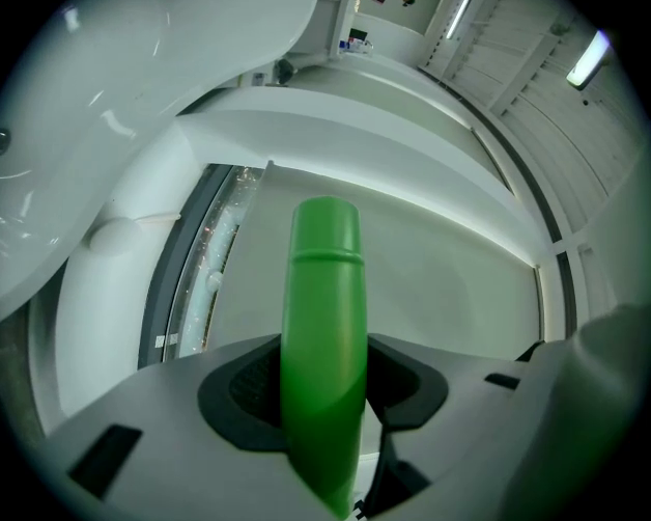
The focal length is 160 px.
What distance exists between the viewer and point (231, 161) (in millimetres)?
366

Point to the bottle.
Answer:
(323, 328)

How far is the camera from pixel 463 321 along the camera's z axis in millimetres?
312

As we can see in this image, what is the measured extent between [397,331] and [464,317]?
0.22 metres

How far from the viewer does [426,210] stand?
408 millimetres

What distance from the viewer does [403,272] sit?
0.33m

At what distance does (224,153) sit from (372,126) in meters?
0.41

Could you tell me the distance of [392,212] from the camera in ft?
1.25

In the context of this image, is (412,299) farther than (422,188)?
No

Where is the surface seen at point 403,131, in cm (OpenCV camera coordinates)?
(21.4, -35.1, 32.7)

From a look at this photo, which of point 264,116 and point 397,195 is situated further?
point 397,195

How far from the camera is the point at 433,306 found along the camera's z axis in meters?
0.31

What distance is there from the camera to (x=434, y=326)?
0.30 m

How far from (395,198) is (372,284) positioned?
0.26 metres

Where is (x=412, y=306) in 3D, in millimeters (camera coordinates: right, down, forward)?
(186, 100, 306)

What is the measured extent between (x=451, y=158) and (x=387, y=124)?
0.778 feet

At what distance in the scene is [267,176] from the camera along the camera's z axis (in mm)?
362
